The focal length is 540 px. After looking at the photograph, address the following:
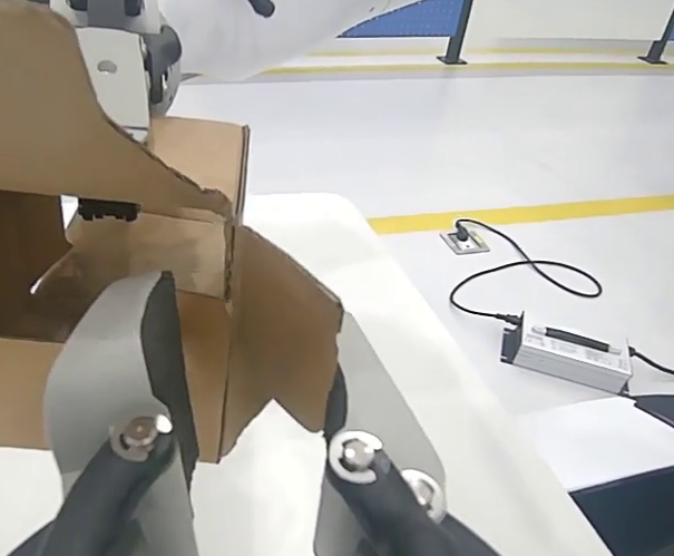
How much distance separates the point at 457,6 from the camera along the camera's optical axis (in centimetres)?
330.8

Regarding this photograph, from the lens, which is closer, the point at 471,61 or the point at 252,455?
the point at 252,455

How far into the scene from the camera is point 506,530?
332mm

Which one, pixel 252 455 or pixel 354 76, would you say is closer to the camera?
pixel 252 455

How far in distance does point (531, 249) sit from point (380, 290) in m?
1.410

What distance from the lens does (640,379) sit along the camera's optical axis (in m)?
1.384

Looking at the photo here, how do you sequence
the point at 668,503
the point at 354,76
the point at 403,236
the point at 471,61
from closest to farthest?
the point at 668,503 < the point at 403,236 < the point at 354,76 < the point at 471,61

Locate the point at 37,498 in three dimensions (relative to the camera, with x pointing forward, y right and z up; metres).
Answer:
(0.284, -0.177, -0.131)

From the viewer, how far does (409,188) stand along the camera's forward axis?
81.67 inches

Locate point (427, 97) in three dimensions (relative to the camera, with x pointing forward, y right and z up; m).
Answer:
(2.892, 0.452, 0.917)

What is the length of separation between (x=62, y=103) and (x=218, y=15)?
246 millimetres

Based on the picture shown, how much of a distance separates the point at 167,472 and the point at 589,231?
6.807ft

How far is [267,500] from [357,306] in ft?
0.720

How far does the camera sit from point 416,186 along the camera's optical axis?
6.867 ft

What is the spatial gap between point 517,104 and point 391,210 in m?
1.344

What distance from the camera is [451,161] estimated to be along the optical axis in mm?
2291

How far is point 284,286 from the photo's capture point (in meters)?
0.120

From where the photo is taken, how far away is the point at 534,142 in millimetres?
2513

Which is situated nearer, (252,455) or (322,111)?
(252,455)

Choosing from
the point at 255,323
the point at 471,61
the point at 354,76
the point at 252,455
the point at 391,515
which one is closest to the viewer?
the point at 391,515

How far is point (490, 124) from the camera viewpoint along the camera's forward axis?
2649 millimetres

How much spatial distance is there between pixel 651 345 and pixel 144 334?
1.640 m

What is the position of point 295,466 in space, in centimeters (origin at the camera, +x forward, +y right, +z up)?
(34.0, -2.6, -12.3)
